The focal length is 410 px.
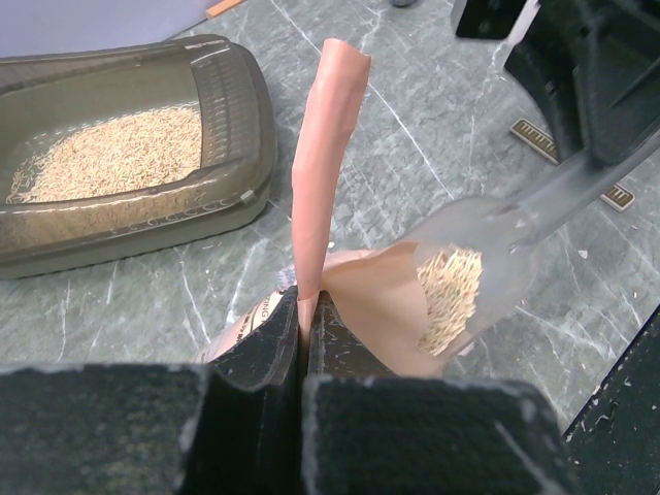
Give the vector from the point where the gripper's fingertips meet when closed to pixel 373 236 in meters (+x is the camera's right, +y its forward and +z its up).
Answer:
(0.052, 0.266, 0.031)

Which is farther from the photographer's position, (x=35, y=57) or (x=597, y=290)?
(x=35, y=57)

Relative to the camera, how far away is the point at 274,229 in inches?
16.89

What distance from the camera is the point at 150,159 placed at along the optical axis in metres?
0.475

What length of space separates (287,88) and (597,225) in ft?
1.329

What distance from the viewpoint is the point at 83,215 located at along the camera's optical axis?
13.74 inches

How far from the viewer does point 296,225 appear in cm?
10.8

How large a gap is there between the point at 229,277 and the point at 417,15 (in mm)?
492

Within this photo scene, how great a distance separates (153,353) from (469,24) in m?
0.378

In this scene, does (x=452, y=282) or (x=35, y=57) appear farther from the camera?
(x=35, y=57)

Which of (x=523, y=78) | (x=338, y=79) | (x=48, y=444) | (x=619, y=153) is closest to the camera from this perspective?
(x=48, y=444)

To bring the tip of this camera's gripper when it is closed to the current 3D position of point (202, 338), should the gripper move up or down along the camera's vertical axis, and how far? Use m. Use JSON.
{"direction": "down", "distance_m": 0.065}

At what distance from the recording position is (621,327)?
34.8cm

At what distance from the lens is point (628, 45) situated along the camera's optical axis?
0.727 feet

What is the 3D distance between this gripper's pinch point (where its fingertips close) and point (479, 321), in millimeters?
94

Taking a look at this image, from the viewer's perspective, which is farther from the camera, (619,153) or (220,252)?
(220,252)

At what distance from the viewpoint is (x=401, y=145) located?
47.5 cm

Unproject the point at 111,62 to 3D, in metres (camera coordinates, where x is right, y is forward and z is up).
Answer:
(-0.259, 0.477, 0.224)

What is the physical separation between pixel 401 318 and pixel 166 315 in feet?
0.983

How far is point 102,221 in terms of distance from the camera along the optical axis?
0.355 meters

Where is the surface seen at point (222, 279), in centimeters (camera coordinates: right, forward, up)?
(-10.6, 40.3, -3.0)

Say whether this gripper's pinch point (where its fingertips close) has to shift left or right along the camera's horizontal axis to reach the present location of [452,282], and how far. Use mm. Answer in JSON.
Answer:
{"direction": "right", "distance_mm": 66}

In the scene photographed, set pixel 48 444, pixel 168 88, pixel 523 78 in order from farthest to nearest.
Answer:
pixel 168 88 > pixel 523 78 > pixel 48 444

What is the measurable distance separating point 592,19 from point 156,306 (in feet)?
1.317

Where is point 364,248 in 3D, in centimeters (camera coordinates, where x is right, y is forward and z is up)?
(3.6, 40.8, 0.2)

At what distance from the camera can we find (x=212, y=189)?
36.0 cm

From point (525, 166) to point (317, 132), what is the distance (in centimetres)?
41.9
